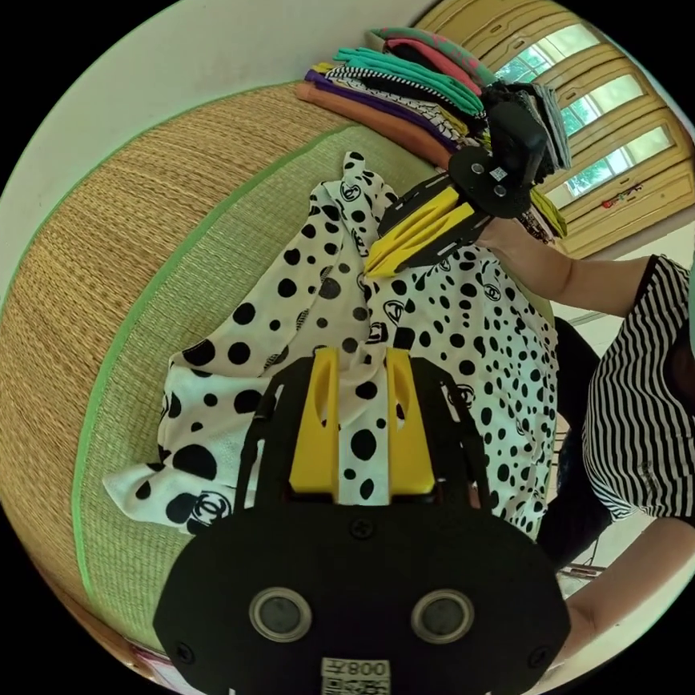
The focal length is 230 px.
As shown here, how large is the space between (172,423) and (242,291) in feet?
0.511

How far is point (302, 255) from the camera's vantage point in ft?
0.893

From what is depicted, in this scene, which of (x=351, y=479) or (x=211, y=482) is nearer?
(x=211, y=482)

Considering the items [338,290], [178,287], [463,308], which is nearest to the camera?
[178,287]

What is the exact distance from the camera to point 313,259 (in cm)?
28.1

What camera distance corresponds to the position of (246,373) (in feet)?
0.712

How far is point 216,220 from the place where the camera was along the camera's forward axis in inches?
9.54

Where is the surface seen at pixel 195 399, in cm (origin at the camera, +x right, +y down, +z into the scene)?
(-13.6, 4.5, 17.2)

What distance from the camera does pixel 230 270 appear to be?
238 mm

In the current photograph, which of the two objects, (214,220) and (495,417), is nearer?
(214,220)

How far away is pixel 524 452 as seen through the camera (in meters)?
0.346

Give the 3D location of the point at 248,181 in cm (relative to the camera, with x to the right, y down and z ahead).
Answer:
(-15.6, -25.7, 27.6)

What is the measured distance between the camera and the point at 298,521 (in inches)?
1.85

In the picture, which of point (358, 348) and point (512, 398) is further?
point (512, 398)

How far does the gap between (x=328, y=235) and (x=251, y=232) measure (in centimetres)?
10.6

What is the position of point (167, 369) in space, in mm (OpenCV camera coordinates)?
(-183, 20, 187)

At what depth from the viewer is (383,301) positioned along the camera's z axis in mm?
296

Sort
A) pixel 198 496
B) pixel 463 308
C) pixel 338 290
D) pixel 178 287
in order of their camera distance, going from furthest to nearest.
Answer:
pixel 463 308 → pixel 338 290 → pixel 178 287 → pixel 198 496

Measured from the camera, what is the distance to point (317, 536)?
1.71 inches

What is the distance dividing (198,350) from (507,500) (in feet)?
1.836

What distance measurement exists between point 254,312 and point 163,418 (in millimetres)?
140

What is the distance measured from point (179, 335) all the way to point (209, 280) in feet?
0.231

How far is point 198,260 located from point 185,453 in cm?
20.8
